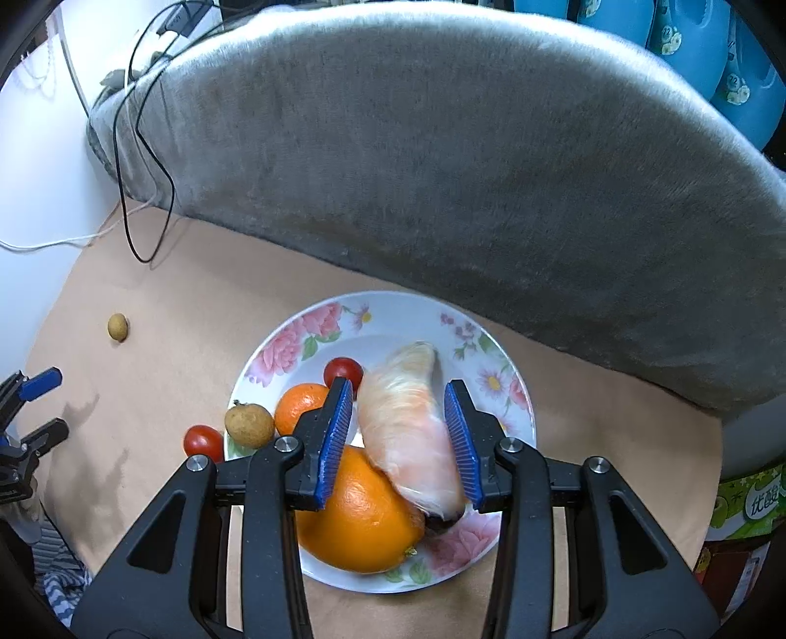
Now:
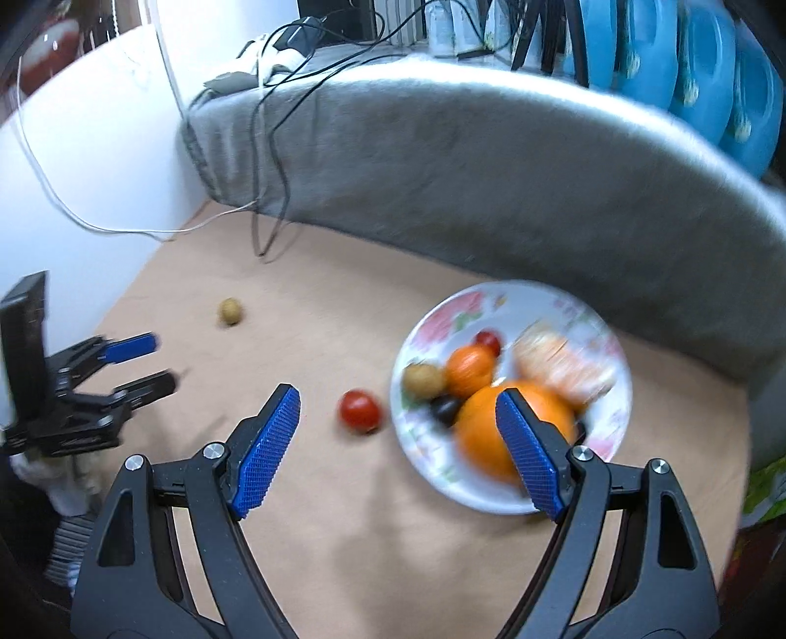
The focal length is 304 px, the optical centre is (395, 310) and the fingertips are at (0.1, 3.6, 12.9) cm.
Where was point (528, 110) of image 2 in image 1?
[359, 40]
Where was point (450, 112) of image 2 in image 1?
[265, 71]
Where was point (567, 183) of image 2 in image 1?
[437, 144]
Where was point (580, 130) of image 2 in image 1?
[446, 54]
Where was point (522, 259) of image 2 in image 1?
[400, 256]
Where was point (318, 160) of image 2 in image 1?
[180, 153]
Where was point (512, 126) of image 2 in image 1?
[340, 69]
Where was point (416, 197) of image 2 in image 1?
[266, 184]
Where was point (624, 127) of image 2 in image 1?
[529, 38]
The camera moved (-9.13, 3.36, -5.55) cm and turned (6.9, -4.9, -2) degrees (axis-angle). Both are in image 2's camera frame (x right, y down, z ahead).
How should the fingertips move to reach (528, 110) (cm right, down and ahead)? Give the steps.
In image 1: (359, 40)
Lens distortion: too large to triangulate
Estimated depth ≈ 15.3 cm
Right of the camera ≈ 8.7 cm
Down from the camera ≈ -13.1 cm
From the fingertips = (right, down, depth) − fingertips = (8.7, -13.1, 15.3) − (0.1, 3.6, 12.9) = (8.6, -16.7, 2.4) cm
Between the fingers? no
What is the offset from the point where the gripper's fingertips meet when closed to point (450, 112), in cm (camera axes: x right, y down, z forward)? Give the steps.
In image 1: (265, 71)
Lens distortion: too large to triangulate
Estimated depth ≈ 18.2 cm
Right of the camera ≈ 4.0 cm
Down from the camera ≈ -14.3 cm
From the fingertips = (right, down, depth) − fingertips = (4.0, -14.3, 18.2) − (0.1, 3.6, 12.9) = (3.9, -17.9, 5.3) cm
Between the fingers? no
